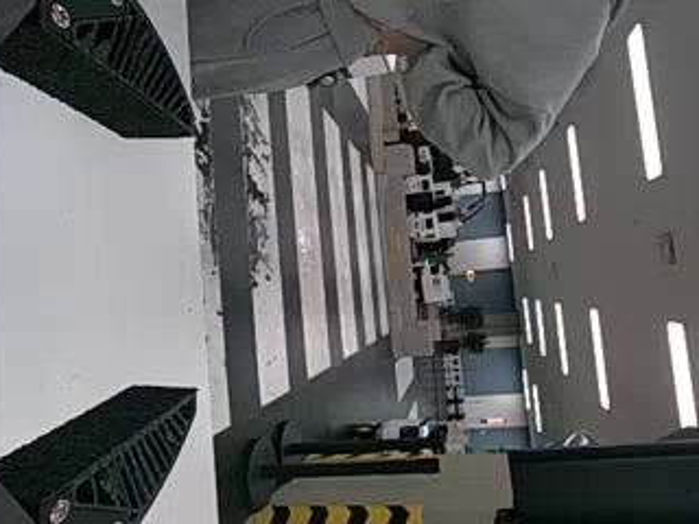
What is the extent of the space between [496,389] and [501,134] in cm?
1160.6

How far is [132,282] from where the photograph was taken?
508 mm

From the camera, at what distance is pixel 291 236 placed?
3.125 m

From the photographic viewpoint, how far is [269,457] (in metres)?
2.375

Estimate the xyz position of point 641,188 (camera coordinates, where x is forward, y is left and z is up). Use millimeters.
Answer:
(3998, -2541, 638)

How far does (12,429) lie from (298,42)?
676 millimetres

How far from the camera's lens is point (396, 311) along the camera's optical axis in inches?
264.72

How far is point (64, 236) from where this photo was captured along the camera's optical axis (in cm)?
42.9

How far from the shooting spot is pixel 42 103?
422 mm

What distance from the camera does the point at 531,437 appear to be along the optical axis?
1091.9 centimetres

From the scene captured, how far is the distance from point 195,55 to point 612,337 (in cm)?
558.3

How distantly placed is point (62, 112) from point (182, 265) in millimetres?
218

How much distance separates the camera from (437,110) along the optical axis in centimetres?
81.4

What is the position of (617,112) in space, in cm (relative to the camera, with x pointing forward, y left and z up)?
(437.0, -254.6, 142.5)

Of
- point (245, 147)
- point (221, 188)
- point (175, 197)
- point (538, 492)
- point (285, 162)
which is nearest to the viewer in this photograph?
point (175, 197)

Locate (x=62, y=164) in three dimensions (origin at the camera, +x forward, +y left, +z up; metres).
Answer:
(0.436, 0.258, 0.088)

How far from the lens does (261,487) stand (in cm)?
226.2

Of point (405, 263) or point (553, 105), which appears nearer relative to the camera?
point (553, 105)

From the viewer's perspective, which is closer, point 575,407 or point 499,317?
point 575,407

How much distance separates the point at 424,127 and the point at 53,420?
70.7 cm

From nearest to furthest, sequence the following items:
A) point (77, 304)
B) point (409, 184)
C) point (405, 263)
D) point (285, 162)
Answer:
1. point (77, 304)
2. point (285, 162)
3. point (405, 263)
4. point (409, 184)

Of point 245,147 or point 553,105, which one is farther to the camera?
point 245,147

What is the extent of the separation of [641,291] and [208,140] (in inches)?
156.84
